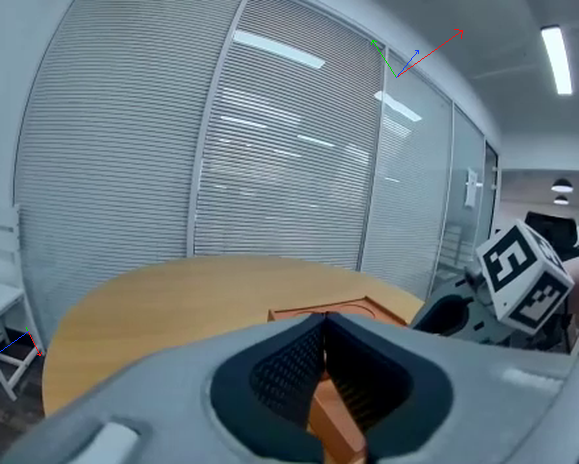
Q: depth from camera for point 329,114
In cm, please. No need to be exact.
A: 112 cm
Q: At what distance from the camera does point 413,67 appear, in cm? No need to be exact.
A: 123 cm
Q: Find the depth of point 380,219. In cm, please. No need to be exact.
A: 142 cm
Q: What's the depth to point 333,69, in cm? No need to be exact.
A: 105 cm
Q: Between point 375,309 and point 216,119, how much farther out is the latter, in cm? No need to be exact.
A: 52 cm
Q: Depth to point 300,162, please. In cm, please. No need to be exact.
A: 113 cm
